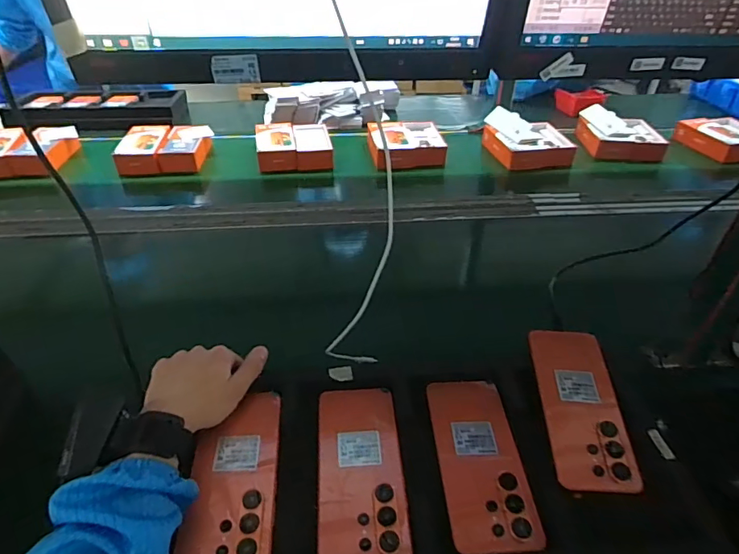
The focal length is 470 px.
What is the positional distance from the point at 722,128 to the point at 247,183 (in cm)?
128.7

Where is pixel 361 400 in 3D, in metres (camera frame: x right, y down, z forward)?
(-0.009, 0.127, 0.486)

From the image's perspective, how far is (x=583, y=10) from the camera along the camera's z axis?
1.338ft

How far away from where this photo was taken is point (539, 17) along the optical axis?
0.41 metres

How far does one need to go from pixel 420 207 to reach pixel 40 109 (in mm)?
1215

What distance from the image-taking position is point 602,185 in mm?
1300

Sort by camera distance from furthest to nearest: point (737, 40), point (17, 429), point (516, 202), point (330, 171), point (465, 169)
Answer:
point (465, 169), point (330, 171), point (516, 202), point (17, 429), point (737, 40)

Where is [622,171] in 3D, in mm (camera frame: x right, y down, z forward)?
(663, -277, 1238)

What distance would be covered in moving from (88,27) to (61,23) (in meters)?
0.02

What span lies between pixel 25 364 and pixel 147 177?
4.378 ft

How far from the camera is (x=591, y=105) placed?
4.649 ft

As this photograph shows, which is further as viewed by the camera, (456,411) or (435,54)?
(456,411)

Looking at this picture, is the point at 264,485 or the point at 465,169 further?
the point at 465,169

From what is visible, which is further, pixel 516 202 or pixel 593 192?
pixel 593 192

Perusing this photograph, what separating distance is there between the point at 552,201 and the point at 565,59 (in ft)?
2.24

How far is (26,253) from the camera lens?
76.23 inches

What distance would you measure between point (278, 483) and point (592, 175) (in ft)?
4.01

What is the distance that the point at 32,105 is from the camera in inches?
56.85

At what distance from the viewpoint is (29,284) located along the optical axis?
6.462 ft

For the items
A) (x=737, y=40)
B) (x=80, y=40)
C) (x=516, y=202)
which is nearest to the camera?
(x=80, y=40)

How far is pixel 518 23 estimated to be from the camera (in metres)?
0.41

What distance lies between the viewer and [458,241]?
1.68 m

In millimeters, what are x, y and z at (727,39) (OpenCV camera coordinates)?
(336, -223, 444)
